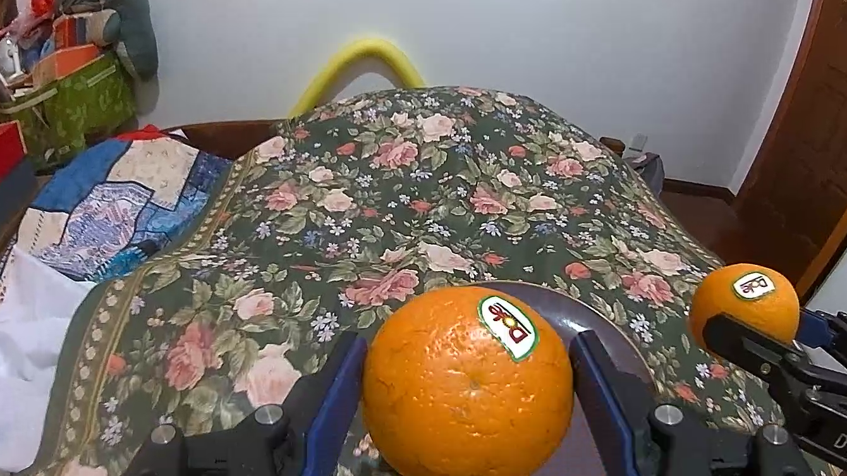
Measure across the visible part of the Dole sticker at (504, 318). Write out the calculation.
True size: about 2.0 cm
Opposite edges: (486, 297), (531, 351)
Size in pixels = sqrt((531 - 486)^2 + (351 - 297)^2) = 70 px
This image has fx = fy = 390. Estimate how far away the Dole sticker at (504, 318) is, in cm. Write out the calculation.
Distance from the camera = focal length * true size / size in pixels = 390 * 2.0 / 70 = 11.1 cm
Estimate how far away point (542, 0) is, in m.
1.236
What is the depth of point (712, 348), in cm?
14.7
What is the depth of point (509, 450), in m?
0.087
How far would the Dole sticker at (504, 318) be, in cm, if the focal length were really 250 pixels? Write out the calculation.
Distance from the camera = focal length * true size / size in pixels = 250 * 2.0 / 70 = 7.1 cm
